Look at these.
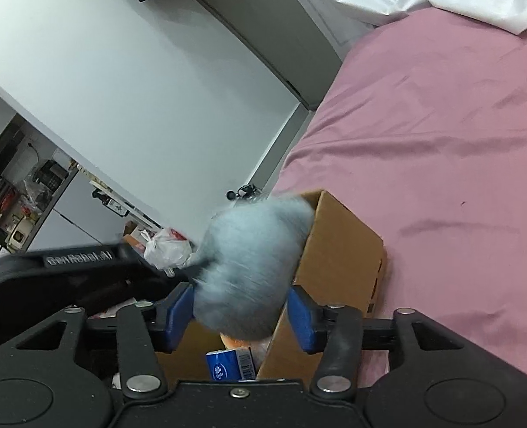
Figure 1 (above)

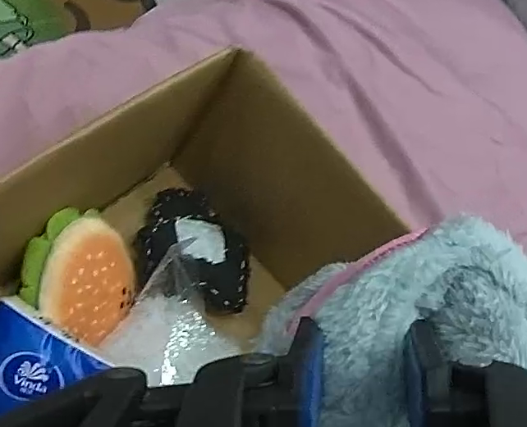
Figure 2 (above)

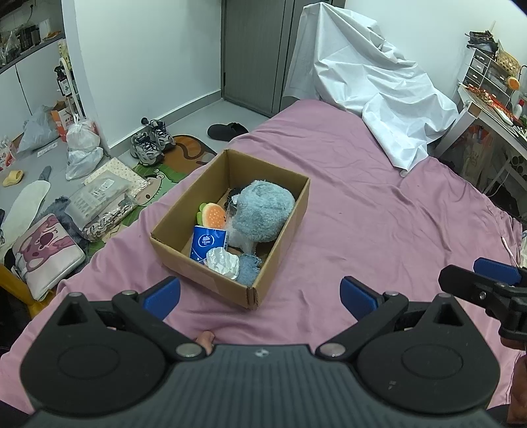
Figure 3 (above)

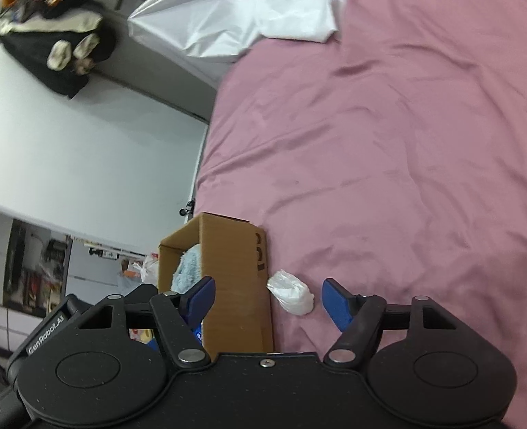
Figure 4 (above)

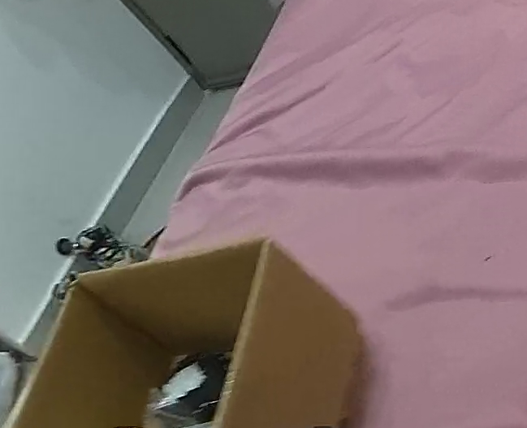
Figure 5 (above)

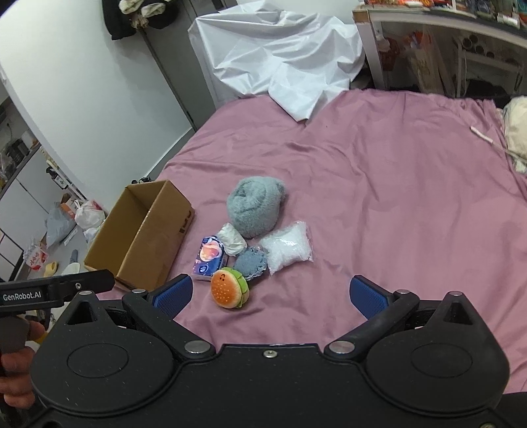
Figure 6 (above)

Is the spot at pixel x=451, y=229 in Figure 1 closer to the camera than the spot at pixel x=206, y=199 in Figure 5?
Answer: yes
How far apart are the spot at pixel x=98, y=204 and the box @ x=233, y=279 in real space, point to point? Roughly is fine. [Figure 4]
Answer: 46 in
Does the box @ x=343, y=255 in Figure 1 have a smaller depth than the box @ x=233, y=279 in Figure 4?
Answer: yes
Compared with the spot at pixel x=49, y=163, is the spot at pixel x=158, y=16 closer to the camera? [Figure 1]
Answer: yes
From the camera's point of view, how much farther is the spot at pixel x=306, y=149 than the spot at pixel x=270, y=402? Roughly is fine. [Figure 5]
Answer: 9 in
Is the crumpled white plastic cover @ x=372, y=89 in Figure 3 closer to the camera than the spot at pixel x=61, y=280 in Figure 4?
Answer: yes
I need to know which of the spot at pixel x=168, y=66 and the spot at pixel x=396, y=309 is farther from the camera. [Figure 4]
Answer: the spot at pixel x=168, y=66
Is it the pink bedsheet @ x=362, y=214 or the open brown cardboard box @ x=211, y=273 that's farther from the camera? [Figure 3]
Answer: the pink bedsheet
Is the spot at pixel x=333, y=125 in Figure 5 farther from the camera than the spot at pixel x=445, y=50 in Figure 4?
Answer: yes
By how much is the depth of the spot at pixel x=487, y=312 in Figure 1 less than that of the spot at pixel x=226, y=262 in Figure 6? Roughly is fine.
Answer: 8 in
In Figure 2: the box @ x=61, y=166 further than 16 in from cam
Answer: no
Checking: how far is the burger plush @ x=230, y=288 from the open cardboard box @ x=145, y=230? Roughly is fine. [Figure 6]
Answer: 7 in
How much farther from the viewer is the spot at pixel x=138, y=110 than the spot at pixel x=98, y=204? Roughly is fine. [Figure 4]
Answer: 7 in
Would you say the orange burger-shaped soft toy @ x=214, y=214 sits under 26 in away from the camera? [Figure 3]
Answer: yes
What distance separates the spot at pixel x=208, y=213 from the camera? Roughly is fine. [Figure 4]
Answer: 11 in
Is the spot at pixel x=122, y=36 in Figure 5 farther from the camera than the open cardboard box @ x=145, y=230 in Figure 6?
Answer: yes
